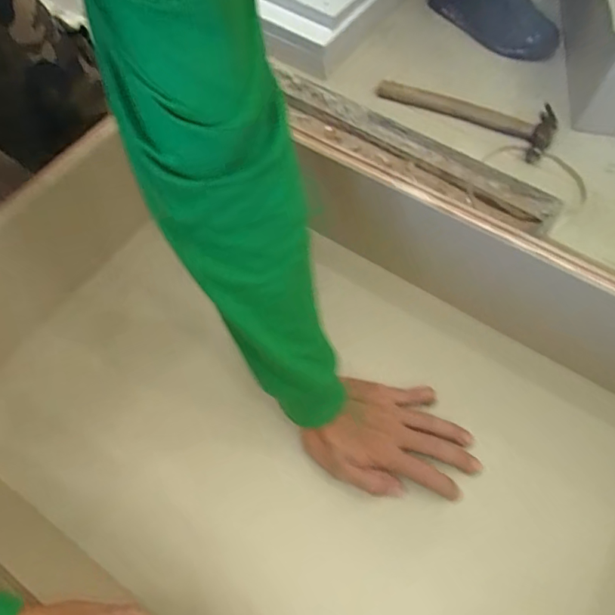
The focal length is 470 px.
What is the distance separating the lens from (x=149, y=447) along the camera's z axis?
520 mm

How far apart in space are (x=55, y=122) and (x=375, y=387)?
456mm

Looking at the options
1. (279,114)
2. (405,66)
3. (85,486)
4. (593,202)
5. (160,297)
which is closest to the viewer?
(279,114)

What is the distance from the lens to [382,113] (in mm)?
772

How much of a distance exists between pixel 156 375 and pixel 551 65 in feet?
2.714

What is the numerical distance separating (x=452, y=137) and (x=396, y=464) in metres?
0.541

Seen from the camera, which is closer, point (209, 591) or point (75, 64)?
point (209, 591)

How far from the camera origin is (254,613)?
44.4 centimetres

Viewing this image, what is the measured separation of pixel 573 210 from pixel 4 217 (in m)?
0.723

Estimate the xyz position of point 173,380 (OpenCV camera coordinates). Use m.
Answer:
(-0.157, 0.085, 0.545)

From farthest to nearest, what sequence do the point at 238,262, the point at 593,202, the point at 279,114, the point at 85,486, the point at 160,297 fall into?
the point at 593,202, the point at 160,297, the point at 85,486, the point at 238,262, the point at 279,114

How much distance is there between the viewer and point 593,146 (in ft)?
2.425

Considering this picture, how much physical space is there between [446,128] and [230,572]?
698 mm

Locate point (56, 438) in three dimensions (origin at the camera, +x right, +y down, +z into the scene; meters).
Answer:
(-0.275, 0.143, 0.509)

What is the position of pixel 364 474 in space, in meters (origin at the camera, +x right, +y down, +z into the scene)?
(0.056, 0.165, 0.462)

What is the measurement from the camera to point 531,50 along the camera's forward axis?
0.763 m

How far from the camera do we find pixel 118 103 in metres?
0.293

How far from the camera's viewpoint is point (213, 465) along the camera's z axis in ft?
1.674

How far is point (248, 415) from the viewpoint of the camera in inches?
20.77

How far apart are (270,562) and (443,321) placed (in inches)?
12.96

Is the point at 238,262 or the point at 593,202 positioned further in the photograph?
the point at 593,202

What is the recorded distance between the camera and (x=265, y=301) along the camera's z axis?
14.76 inches

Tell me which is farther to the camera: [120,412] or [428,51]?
[428,51]
